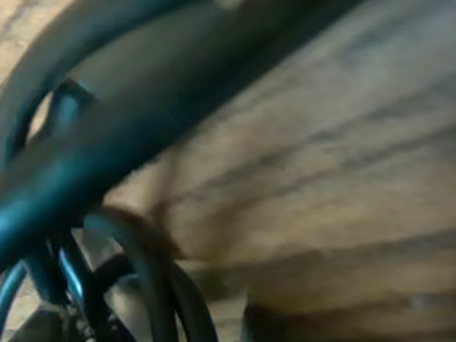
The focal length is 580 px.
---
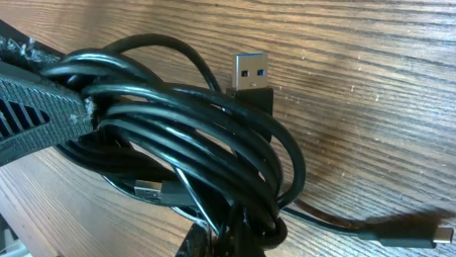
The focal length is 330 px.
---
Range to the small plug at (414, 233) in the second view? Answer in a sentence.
It's about 149 millimeters away.
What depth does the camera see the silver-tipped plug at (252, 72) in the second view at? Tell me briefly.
Somewhere near 114 millimeters.
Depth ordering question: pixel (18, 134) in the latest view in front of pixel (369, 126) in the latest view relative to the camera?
yes
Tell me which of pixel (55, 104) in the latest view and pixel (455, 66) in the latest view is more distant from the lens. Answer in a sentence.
That would be pixel (455, 66) in the latest view.
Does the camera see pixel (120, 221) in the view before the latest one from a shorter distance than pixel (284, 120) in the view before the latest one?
no
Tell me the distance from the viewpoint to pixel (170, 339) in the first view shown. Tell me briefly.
Close to 79 millimeters.
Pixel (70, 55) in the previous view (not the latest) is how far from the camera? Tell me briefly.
Maybe 88 millimeters.
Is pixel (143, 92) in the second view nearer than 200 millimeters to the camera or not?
yes
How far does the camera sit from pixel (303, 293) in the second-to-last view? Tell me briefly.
92 millimeters.
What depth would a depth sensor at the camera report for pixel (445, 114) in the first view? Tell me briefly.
Somewhere near 70 millimeters.
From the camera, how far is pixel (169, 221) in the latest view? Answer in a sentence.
Its depth is about 277 millimeters.
